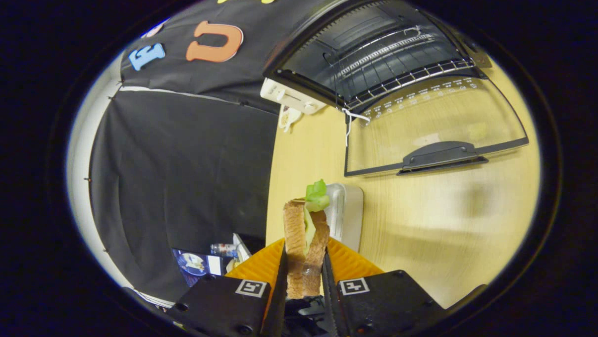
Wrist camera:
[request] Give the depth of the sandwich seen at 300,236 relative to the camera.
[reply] Close to 0.103 m.
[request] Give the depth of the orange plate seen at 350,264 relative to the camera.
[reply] Close to 0.083 m.
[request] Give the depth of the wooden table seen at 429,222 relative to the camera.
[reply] Close to 0.132 m.
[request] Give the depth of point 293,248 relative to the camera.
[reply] Close to 0.101 m.
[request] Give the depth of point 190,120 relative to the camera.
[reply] Close to 0.756 m.
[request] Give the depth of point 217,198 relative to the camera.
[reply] Close to 0.823 m.
